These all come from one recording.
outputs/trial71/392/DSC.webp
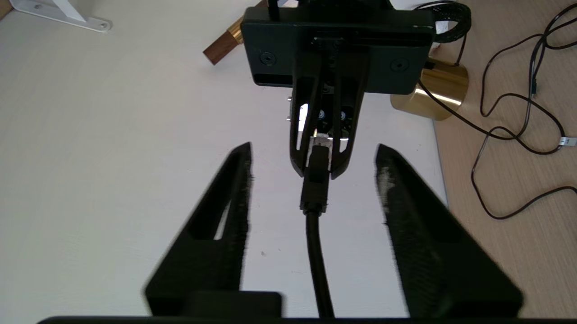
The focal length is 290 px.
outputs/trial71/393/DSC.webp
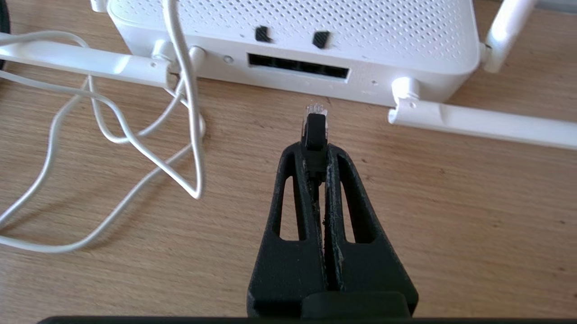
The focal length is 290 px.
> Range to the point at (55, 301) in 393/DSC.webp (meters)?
The point at (55, 301) in 393/DSC.webp lies at roughly 0.129 m from the camera.
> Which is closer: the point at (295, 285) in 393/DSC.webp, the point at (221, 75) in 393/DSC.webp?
Looking at the point at (295, 285) in 393/DSC.webp and the point at (221, 75) in 393/DSC.webp, what sits nearer the lens is the point at (295, 285) in 393/DSC.webp.
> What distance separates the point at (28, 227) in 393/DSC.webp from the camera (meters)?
Along the camera's viewing axis, the point at (28, 227) in 393/DSC.webp is 0.142 m out.
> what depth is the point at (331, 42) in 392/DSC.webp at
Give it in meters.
Along the camera's viewing axis, the point at (331, 42) in 392/DSC.webp is 0.175 m out.
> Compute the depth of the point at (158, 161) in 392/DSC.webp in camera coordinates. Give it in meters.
The depth of the point at (158, 161) in 392/DSC.webp is 0.495 m.
